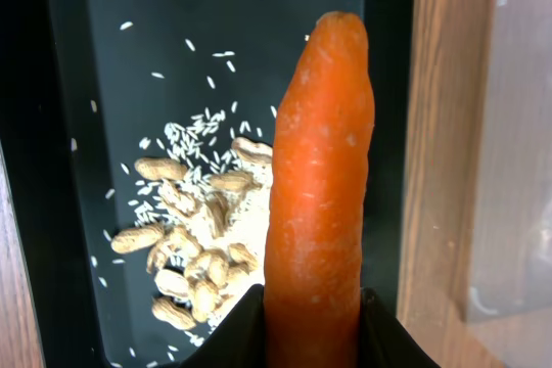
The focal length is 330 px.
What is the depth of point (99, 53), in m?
0.168
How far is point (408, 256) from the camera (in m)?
0.251
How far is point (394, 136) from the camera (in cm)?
22.6
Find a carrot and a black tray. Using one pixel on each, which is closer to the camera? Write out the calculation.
Carrot: pixel (325, 119), depth ≈ 7.3 cm
Black tray: pixel (63, 61), depth ≈ 16.5 cm
Depths: 7.3 < 16.5
Closer: carrot
